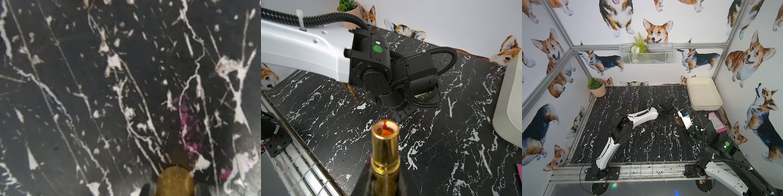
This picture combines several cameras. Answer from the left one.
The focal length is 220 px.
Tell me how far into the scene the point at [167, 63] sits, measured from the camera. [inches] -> 3.7
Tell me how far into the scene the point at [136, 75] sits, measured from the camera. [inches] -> 3.9
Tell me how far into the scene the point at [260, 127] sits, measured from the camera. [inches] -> 3.5
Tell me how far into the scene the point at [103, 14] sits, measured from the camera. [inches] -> 3.8
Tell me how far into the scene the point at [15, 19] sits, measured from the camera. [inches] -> 4.2
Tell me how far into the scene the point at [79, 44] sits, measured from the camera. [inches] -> 4.0
